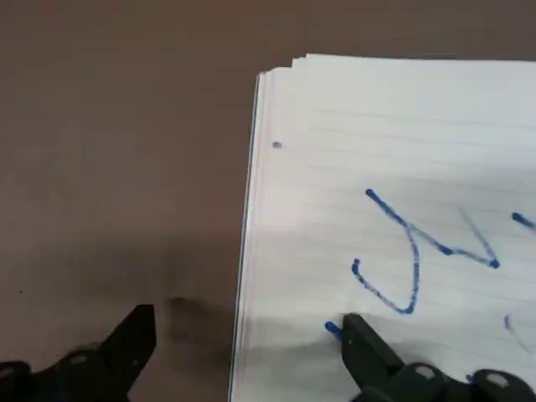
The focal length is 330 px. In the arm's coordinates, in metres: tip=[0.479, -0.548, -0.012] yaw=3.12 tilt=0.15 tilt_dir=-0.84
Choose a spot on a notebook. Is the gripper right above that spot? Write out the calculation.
Notebook: pixel (391, 196)
Where the gripper would land: (252, 310)
Error right in the picture ≈ 0.062 m
Error up in the picture ≈ 0.054 m
Picture right, in the arm's axes = (cos(yaw), sin(yaw)) = (cos(3.12), sin(3.12)) = (-1.000, 0.022)
Picture up, in the arm's axes = (-sin(yaw), cos(yaw)) = (-0.022, -1.000)
Move = error right × picture right + error up × picture up = 0.062 × (-1.000, 0.022) + 0.054 × (-0.022, -1.000) = (-0.063, -0.053) m
Target = tip + move = (0.479, -0.548) + (-0.063, -0.053) = (0.416, -0.601) m
Distance to move = √((-0.063)² + (-0.053)²) = 0.082 m
Lined up (within 0.02 m)? 0.082 ≥ 0.02, so no
